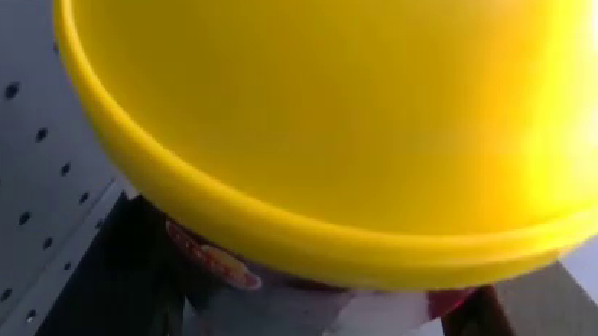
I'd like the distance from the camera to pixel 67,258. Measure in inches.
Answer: 9.2
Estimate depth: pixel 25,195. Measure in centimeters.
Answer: 19.9
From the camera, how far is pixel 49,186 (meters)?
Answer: 0.211
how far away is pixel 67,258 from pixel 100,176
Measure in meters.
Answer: 0.044
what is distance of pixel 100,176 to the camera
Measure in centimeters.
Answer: 23.9
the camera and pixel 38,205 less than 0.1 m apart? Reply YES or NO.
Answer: NO
